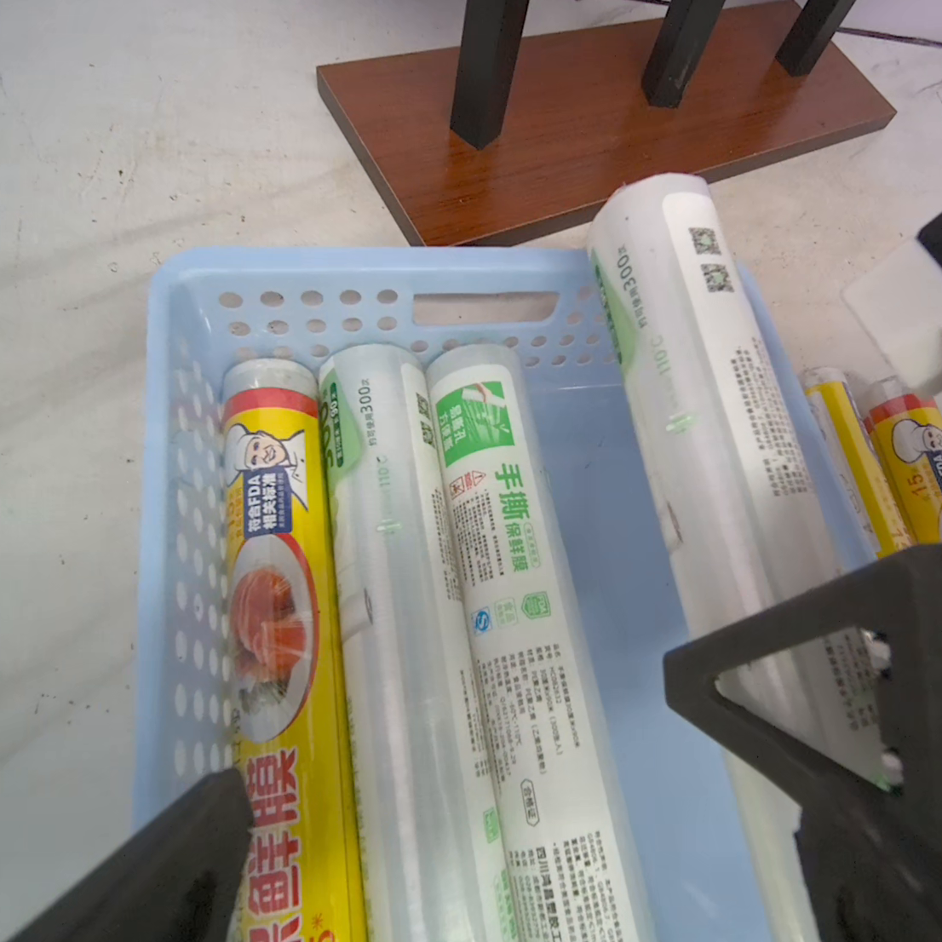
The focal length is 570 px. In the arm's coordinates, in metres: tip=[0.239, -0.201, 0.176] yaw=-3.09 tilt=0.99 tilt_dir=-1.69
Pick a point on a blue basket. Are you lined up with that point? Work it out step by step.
Blue basket: pixel (236, 304)
Spot straight below the gripper: (450, 812)
Error right in the picture ~ -0.099 m
Error up in the picture ~ 0.162 m
Picture right, in the arm's axes = (cos(yaw), sin(yaw)) = (cos(-3.09), sin(-3.09)) = (-0.999, -0.052)
Picture up, in the arm's axes = (-sin(yaw), cos(yaw)) = (0.052, -0.999)
Move = error right * picture right + error up * picture up = -0.099 * (-0.999, -0.052) + 0.162 * (0.052, -0.999) = (0.107, -0.157) m
New position = tip + move = (0.239, -0.201) + (0.107, -0.157) = (0.346, -0.358) m
Distance to move = sqrt(0.107**2 + (-0.157)**2) = 0.190 m
Lined up (within 0.02 m)? 0.190 >= 0.02, so no
